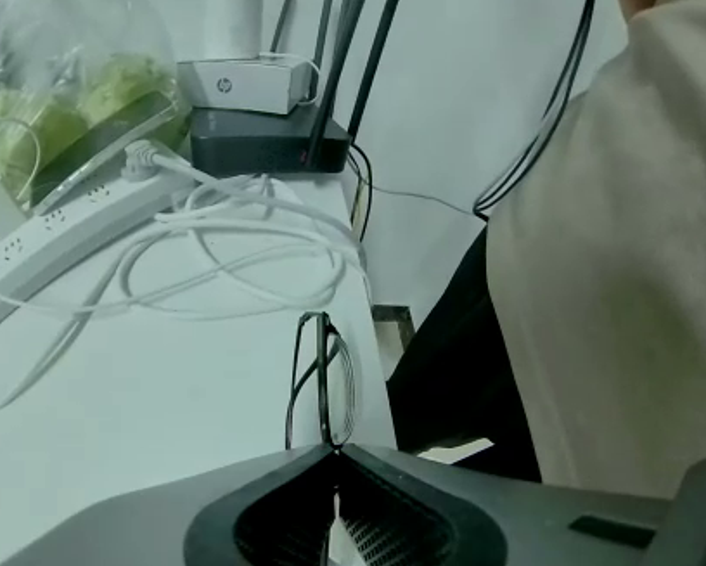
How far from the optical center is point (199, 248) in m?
0.192

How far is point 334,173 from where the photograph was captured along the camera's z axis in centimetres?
33.2

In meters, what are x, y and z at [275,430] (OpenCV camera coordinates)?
(-0.044, 0.085, 0.133)

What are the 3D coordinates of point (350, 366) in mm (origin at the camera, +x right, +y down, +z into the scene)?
(-1, 57, 173)

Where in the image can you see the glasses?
[320, 383]

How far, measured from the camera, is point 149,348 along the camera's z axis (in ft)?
0.455

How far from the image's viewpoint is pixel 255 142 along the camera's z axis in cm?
23.9

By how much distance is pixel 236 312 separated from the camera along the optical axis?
0.568 feet

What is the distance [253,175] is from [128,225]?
0.133 meters

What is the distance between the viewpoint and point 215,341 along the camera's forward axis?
156 millimetres

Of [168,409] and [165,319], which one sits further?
[165,319]

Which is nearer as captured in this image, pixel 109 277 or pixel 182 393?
pixel 182 393

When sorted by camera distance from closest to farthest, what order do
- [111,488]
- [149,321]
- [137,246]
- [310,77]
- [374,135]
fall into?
[111,488]
[149,321]
[137,246]
[310,77]
[374,135]

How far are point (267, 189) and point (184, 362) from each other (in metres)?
0.196

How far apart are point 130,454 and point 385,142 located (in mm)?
723

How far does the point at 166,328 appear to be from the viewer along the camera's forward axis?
0.496 feet

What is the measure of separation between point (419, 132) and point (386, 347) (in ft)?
2.683

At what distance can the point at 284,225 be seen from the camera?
0.230 metres
